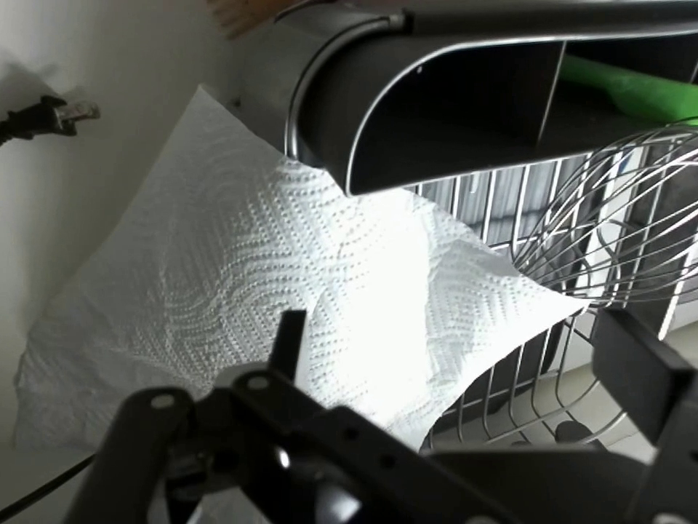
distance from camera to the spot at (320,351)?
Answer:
0.276 metres
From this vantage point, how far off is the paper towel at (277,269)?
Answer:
0.250 metres
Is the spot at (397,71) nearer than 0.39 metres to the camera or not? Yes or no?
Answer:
yes
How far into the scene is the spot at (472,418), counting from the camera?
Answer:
0.506 metres
